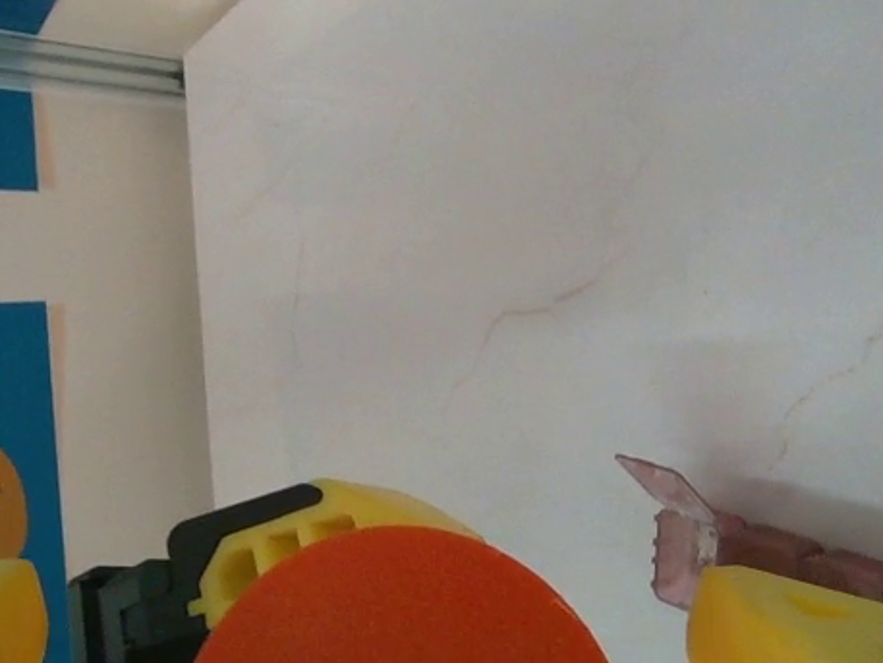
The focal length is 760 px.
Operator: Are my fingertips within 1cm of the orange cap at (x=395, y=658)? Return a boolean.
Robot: False
